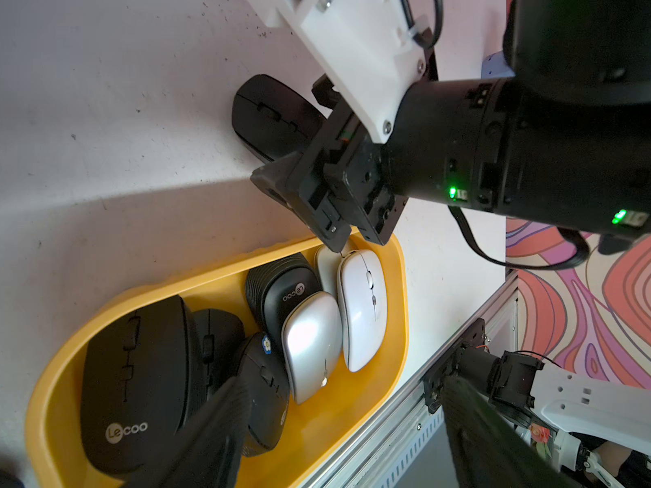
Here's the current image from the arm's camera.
The camera depth at point column 399, row 42 is 4.5in.
Point column 371, row 227 appears at a camera distance of 5.8in.
The distance between the lens and point column 290, row 293 is 8.7in.
Looking at point column 275, row 461 and point column 422, row 411, the one further back is point column 422, row 411.
Depth-wise, of point column 363, row 189 and point column 269, row 394, the nearer is point column 363, row 189.
Taking depth into account, point column 290, row 293 and point column 371, row 227 are 4.0in apart.
